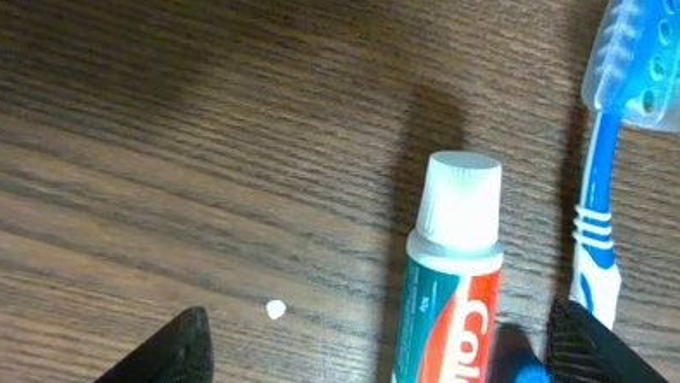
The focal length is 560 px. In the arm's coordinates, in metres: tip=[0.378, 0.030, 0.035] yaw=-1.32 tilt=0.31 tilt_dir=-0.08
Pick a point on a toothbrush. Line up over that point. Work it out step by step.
Toothbrush: at (661, 30)
Spot straight below the gripper: (340, 246)
Error right in the picture ≈ 0.068 m
Error up in the picture ≈ 0.053 m
Picture right, in the arm's axes = (cos(yaw), sin(yaw)) = (cos(-1.32), sin(-1.32)) = (0.248, -0.969)
Picture up, in the arm's axes = (-sin(yaw), cos(yaw)) = (0.969, 0.248)
Move = error right × picture right + error up × picture up = 0.068 × (0.248, -0.969) + 0.053 × (0.969, 0.248) = (0.068, -0.053) m
Target = tip + move = (0.378, 0.030) + (0.068, -0.053) = (0.446, -0.023) m
Distance to move = √(0.068² + (-0.053)²) = 0.086 m
Already lined up (within 0.02 m)? 0.086 ≥ 0.02, so no
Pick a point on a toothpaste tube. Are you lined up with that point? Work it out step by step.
Toothpaste tube: at (454, 249)
Spot straight below the gripper: (340, 246)
Error right in the picture ≈ 0.024 m
Error up in the picture ≈ 0.005 m
Picture right, in the arm's axes = (cos(yaw), sin(yaw)) = (cos(-1.32), sin(-1.32)) = (0.248, -0.969)
Picture up, in the arm's axes = (-sin(yaw), cos(yaw)) = (0.969, 0.248)
Move = error right × picture right + error up × picture up = 0.024 × (0.248, -0.969) + 0.005 × (0.969, 0.248) = (0.011, -0.022) m
Target = tip + move = (0.378, 0.030) + (0.011, -0.022) = (0.389, 0.008) m
Distance to move = √(0.011² + (-0.022)²) = 0.025 m
Lined up (within 0.02 m)? 0.025 ≥ 0.02, so no
